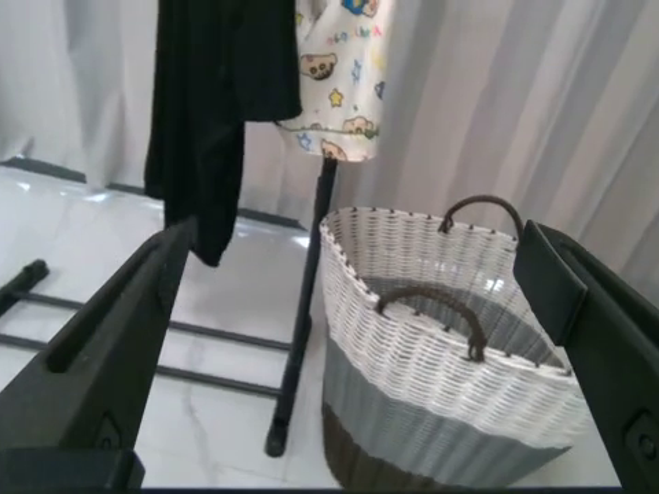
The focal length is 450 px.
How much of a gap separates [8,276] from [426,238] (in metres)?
1.06

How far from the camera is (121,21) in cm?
134.9

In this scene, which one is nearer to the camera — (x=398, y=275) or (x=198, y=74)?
(x=198, y=74)

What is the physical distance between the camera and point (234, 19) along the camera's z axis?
0.52 metres

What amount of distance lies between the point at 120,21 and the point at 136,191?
55.3 centimetres

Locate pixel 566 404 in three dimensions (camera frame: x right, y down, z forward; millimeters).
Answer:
(299, 199, 559)

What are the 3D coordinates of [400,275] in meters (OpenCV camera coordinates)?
(0.139, 0.056, 0.877)

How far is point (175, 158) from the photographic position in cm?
74.5

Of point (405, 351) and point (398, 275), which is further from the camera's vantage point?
point (398, 275)

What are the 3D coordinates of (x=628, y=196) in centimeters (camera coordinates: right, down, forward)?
(92.3, -15.5, 137.0)

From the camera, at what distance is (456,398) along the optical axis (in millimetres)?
591

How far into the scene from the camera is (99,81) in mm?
1420

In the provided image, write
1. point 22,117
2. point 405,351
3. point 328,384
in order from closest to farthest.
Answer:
point 405,351 < point 328,384 < point 22,117

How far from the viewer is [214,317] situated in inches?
44.72

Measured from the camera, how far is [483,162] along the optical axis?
136.5cm

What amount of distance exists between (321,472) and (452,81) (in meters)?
1.05

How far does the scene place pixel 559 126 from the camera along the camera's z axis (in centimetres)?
125.1

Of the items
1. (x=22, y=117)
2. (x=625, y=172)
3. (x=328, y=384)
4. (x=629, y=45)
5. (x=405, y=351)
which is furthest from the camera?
(x=22, y=117)

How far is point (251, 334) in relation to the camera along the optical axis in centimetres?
110.4

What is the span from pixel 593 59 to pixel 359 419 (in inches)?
43.49

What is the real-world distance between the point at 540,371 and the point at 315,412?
53.3 centimetres

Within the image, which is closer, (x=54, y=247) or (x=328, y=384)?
(x=328, y=384)

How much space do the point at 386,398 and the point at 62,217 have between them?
4.088ft
